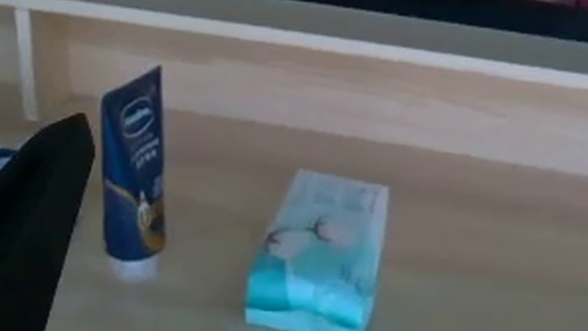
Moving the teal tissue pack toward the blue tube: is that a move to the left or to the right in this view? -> left
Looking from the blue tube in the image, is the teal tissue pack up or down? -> down
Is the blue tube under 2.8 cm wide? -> no
